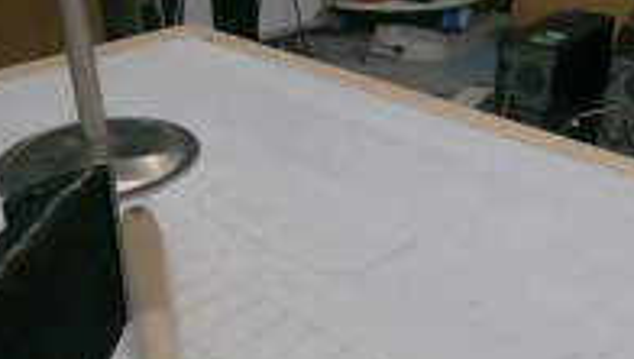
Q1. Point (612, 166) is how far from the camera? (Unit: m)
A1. 0.50 meters

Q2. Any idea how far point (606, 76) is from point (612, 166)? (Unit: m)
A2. 1.60 meters

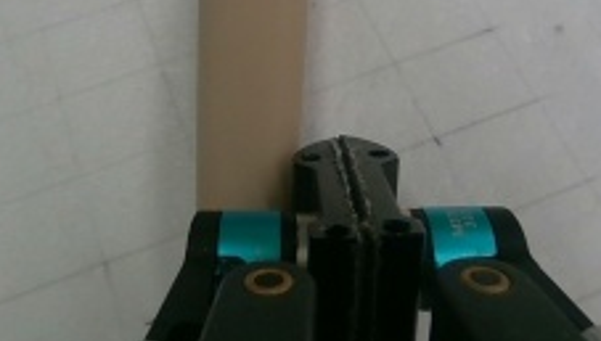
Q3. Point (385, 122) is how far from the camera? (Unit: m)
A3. 0.12 meters

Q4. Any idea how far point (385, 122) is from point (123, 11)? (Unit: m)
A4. 0.07 meters

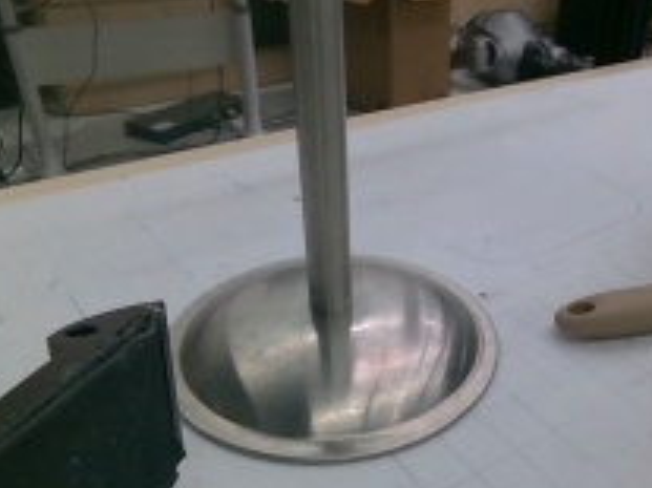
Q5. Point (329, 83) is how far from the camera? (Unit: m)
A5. 0.26 meters

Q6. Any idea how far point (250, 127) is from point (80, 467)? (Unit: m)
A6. 2.24 meters

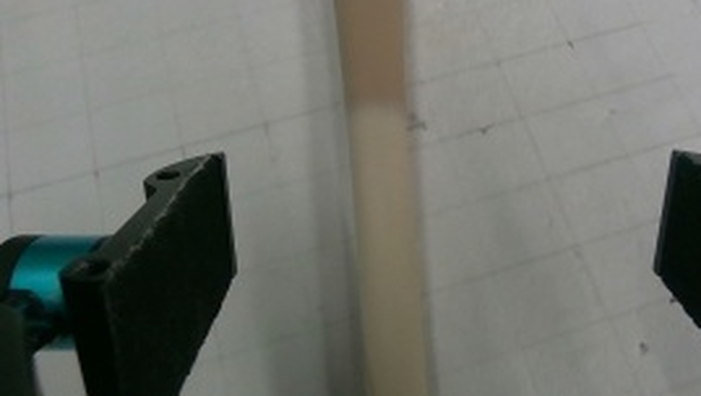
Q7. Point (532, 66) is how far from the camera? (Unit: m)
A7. 0.16 meters

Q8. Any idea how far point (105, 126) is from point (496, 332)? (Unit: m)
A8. 0.12 meters

